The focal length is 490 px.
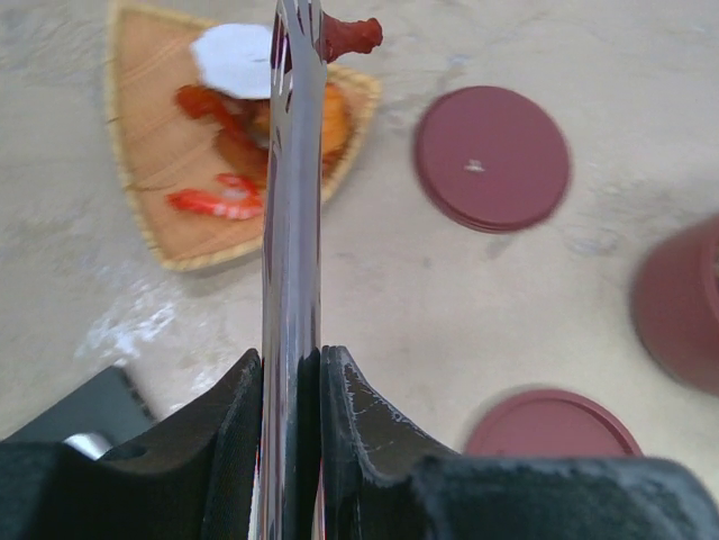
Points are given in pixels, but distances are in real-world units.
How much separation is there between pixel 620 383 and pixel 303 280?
1.214 feet

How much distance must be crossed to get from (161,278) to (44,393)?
4.77 inches

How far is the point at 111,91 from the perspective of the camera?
1.214 ft

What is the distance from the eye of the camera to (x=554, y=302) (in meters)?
0.42

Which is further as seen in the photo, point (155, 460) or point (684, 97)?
point (684, 97)

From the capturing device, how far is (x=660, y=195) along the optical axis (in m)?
0.46

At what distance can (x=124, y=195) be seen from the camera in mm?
397

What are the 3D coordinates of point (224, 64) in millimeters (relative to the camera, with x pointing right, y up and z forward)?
(-105, 158, 367)

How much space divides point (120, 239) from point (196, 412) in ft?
1.13

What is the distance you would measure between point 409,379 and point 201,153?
0.837 ft

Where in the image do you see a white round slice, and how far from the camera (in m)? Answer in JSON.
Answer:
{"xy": [233, 60], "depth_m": 0.371}

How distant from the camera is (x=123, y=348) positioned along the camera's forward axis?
1.194 ft

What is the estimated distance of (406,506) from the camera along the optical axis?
40mm

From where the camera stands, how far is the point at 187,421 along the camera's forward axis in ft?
0.28

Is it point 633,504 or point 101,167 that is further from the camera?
point 101,167

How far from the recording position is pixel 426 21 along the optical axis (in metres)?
0.48

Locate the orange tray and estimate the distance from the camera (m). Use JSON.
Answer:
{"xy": [136, 180], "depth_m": 0.370}

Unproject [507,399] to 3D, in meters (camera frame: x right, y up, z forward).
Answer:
(0.114, -0.101, 0.386)

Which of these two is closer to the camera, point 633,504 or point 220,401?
point 633,504
